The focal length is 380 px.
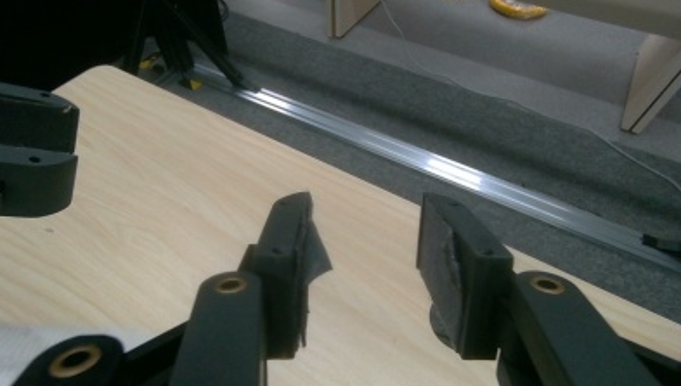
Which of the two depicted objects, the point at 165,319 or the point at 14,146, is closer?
the point at 14,146

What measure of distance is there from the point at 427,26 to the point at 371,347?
5.505 ft

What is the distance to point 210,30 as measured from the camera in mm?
1363

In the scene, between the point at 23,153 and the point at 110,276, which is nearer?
the point at 23,153

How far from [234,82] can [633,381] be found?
1.493m

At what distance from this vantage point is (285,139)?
4.189 ft

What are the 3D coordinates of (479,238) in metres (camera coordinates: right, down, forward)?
(0.029, 0.009, 0.079)

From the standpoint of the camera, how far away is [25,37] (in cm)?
97.1

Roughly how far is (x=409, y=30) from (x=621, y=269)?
1.217 meters

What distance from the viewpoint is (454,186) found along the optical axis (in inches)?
45.90

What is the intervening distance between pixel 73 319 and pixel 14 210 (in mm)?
225

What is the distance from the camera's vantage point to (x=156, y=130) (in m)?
0.426

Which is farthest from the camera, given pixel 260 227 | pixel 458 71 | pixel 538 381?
pixel 458 71

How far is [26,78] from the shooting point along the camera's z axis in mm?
1009

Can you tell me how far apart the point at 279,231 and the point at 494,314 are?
47 mm

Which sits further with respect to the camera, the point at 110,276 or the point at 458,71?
the point at 458,71

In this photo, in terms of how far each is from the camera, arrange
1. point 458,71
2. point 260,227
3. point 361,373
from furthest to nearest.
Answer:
point 458,71, point 260,227, point 361,373

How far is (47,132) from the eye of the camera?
0.451 ft

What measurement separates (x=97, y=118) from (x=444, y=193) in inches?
36.91

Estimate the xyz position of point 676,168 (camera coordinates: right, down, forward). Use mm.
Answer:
(1043, -75, 1194)

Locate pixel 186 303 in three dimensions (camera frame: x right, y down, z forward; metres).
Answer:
(-0.129, 0.092, 0.307)

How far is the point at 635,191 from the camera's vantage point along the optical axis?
114.6 centimetres

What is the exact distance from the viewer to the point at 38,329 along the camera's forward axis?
0.960 ft
